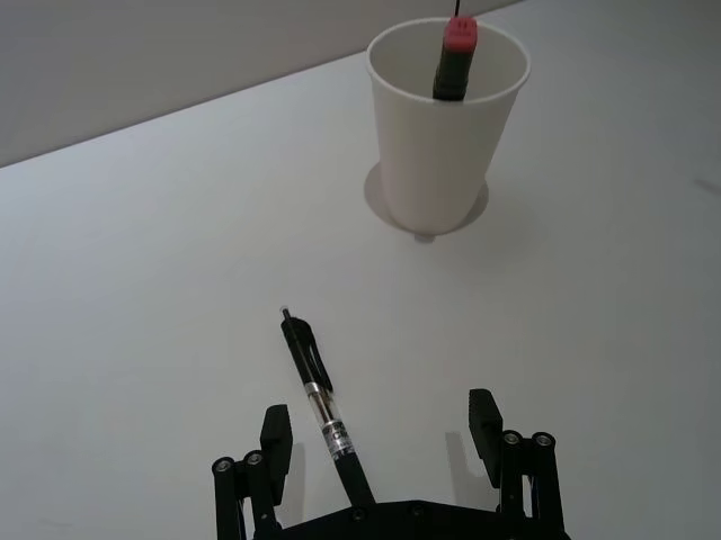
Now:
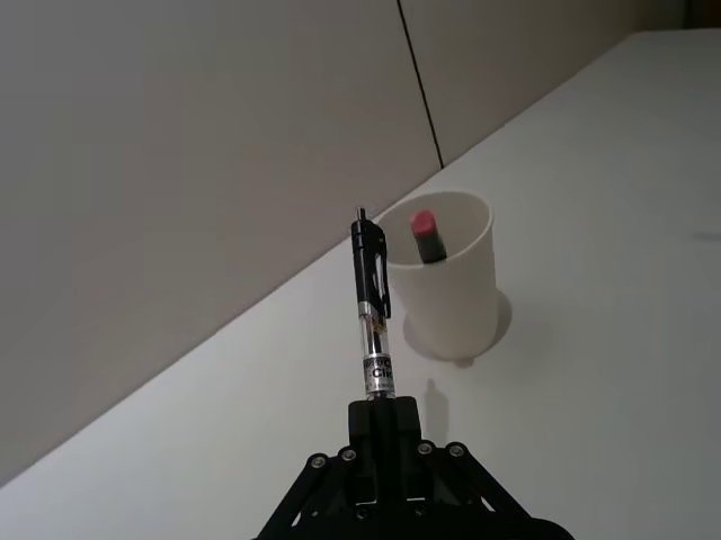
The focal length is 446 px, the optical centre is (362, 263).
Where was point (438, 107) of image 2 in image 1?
out of view
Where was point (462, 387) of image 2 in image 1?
[417, 262]
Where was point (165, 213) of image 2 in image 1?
out of view
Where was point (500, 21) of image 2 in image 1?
out of view
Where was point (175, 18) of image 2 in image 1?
out of view
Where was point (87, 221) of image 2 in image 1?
out of view
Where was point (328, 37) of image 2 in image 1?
out of view
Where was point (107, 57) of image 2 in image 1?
out of view
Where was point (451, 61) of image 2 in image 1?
out of view
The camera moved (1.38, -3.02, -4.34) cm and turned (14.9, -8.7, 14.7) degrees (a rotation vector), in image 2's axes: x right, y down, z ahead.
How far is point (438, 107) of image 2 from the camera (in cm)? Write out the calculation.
Same point in image 1: out of view, so can't triangulate
Estimated depth ≈ 53.9 cm
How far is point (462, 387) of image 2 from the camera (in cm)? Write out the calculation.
Same point in image 1: (417, 262)
Lens distortion: small
Corrected for the turn = (417, 262) rotated by (-14.9, 8.7, -14.7) degrees = (503, 357)
Parallax in x = 503 − 462 = 41 px
Pixels from centre = 503 − 362 = 141 px
Depth = (focal length × move right − pixels from centre × move ahead) ÷ parallax = (446 × 1.38 − 141 × (-4.34)) ÷ 41 = (615.48 − (-611.94)) ÷ 41 = 1227.42 ÷ 41 = 29.9 cm
